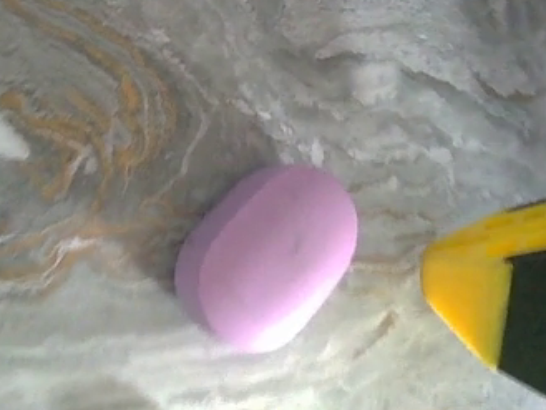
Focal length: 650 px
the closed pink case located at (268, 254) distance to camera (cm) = 18.4
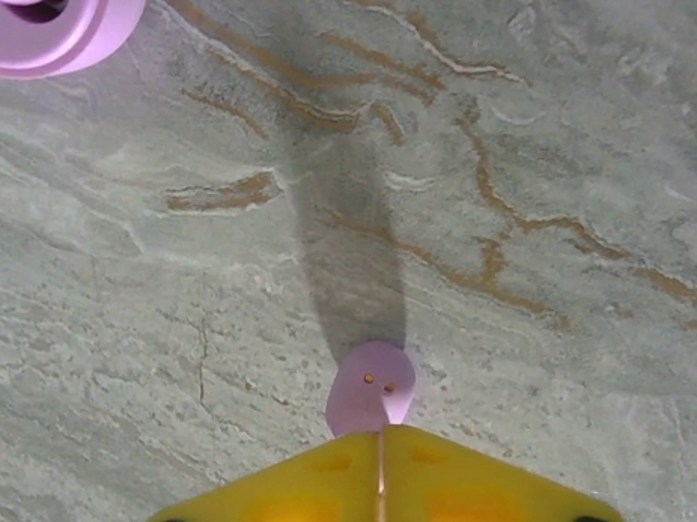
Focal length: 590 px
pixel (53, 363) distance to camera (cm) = 14.1
